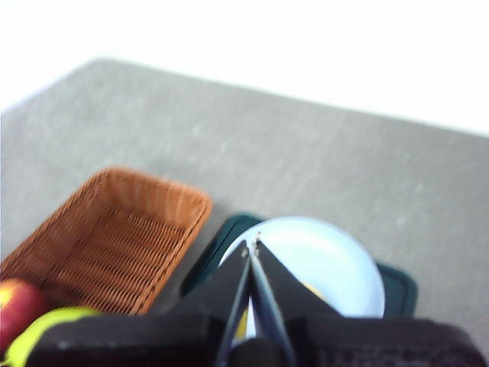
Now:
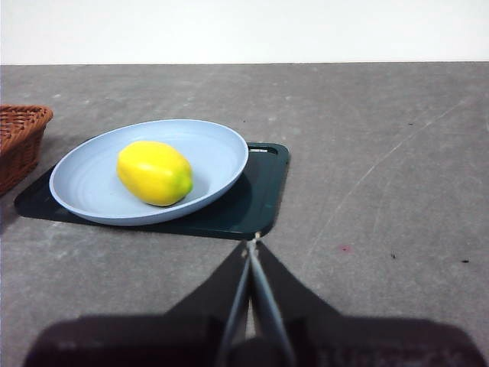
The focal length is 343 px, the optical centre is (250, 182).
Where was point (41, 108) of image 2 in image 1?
[202, 200]
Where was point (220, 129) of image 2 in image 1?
[356, 251]
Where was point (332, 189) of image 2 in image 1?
hidden
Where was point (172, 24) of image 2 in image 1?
[308, 63]
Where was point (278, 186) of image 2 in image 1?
hidden
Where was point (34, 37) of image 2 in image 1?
[172, 46]
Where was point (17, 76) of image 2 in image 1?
[155, 85]
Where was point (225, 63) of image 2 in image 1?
[352, 107]
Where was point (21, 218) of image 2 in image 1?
hidden
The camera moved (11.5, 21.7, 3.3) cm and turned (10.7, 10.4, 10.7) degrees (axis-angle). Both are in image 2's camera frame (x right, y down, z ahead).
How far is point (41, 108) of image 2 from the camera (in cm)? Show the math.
Match in image 1: (202, 200)
Lens distortion: small
With the camera's turn undone = (202, 200) rotated by (-10.7, -10.4, -10.7) degrees = (145, 283)
Shift in y = 283 - 108 = 175 px
Pixels from centre = 283 - 182 = 101 px
Depth = (focal length * move down - pixels from centre * move ahead) / shift = (343 * 21.7 - 101 * 3.3) / 175 = (7443.1 - 333.3) / 175 = 7109.8 / 175 = 40.6 cm
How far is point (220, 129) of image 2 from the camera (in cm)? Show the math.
Match in image 1: (356, 251)
Lens distortion: small
With the camera's turn undone = (356, 251) rotated by (-10.7, -10.4, -10.7) degrees = (311, 300)
Shift in y = 300 - 129 = 171 px
Pixels from centre = 300 - 182 = 118 px
Depth = (focal length * move down - pixels from centre * move ahead) / shift = (343 * 21.7 - 118 * 3.3) / 171 = (7443.1 - 389.4) / 171 = 7053.7 / 171 = 41.2 cm
